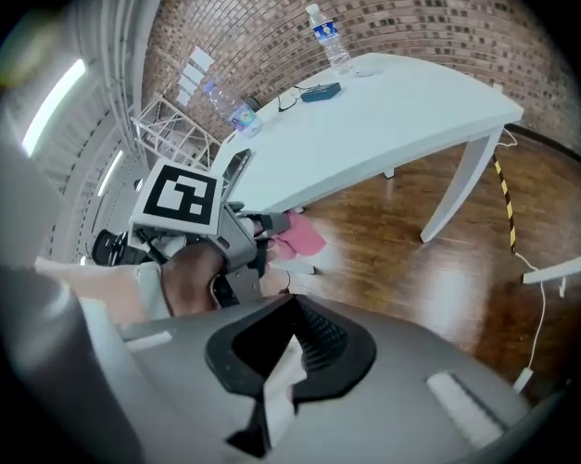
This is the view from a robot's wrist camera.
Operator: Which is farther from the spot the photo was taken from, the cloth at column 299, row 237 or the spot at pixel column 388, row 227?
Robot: The spot at pixel column 388, row 227.
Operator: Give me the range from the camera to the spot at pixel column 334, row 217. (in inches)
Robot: 38.0 in.
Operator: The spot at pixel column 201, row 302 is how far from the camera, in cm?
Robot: 10.2 cm.
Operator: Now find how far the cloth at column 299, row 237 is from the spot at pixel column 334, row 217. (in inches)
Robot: 31.6 in.
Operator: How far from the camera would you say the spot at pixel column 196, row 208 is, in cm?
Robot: 9.6 cm.
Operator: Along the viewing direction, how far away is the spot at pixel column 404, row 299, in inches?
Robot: 22.1 in.
